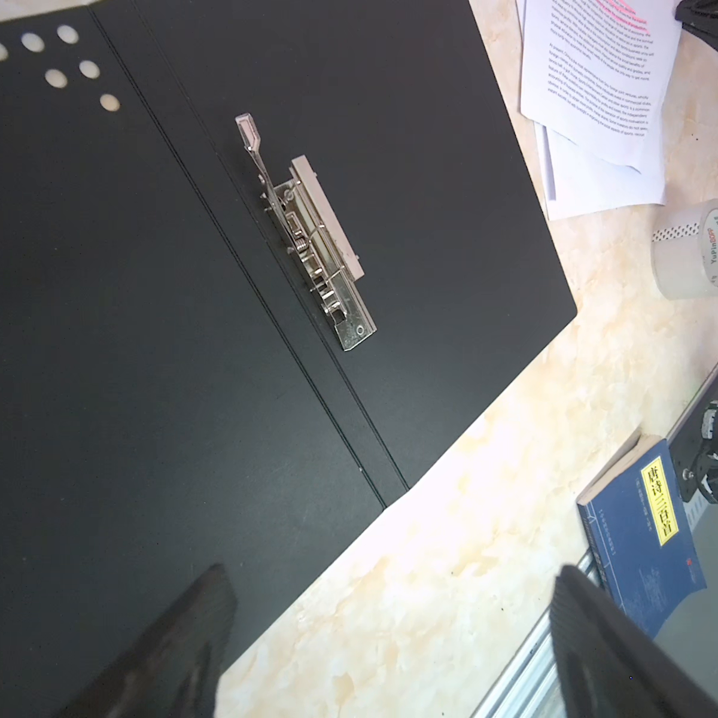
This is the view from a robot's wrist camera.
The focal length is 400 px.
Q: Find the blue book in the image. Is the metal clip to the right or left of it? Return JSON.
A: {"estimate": "left"}
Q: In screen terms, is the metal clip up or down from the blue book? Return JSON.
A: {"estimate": "up"}
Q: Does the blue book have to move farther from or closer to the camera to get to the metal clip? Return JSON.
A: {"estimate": "closer"}
